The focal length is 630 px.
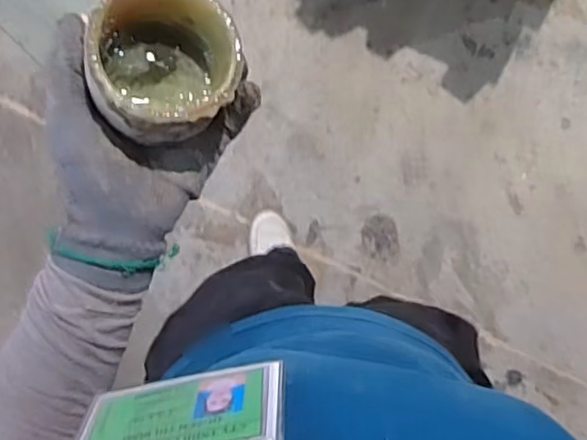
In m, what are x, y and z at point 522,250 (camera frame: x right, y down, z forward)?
(0.517, 0.070, 1.448)

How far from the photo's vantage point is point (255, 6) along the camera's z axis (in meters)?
1.380

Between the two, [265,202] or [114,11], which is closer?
[114,11]

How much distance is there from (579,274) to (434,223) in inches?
14.02

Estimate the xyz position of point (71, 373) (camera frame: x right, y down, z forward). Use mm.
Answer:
(-133, 92, 376)

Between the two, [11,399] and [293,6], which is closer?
[11,399]

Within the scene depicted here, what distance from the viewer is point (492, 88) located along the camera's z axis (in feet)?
4.629

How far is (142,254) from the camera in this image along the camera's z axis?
36.4cm

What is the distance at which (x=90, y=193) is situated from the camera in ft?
1.134

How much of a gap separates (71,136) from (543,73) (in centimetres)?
130.8

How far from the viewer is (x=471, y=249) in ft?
4.683

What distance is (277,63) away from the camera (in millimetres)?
1387

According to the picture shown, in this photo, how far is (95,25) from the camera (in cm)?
32.2

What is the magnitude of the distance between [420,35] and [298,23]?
0.269m

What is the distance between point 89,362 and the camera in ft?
1.247

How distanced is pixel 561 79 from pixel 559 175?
0.702 ft

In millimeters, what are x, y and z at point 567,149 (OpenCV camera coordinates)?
(614, -157, 1438)

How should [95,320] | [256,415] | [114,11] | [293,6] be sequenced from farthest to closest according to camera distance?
[293,6] > [95,320] > [114,11] > [256,415]

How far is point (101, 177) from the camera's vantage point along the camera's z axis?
34.2cm

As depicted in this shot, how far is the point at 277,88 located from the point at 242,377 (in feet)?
3.713

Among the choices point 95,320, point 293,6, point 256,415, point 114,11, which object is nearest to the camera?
point 256,415

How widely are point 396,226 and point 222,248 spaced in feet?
1.280
